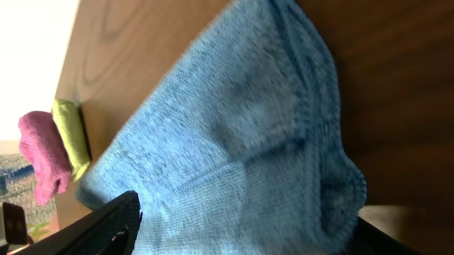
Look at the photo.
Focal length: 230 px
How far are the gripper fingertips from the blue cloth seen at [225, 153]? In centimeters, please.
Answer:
3.3
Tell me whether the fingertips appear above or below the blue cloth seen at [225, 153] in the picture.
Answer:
below
